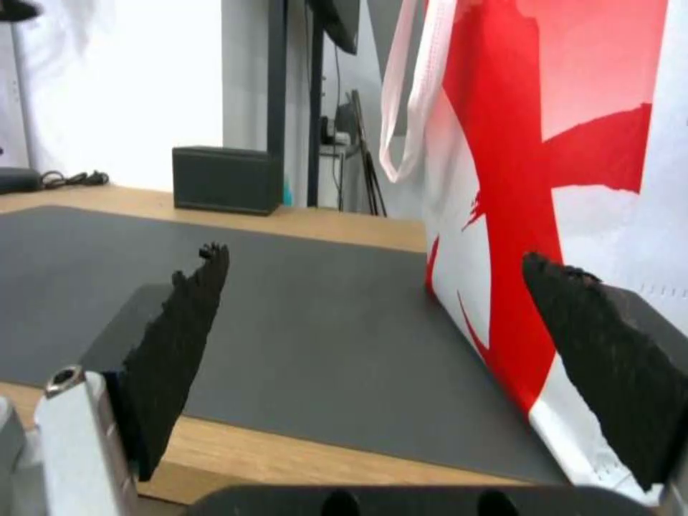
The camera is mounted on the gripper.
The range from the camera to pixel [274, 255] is 55.5 cm.
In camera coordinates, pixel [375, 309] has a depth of 42.7 cm.
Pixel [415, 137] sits 27.8 cm from the camera.
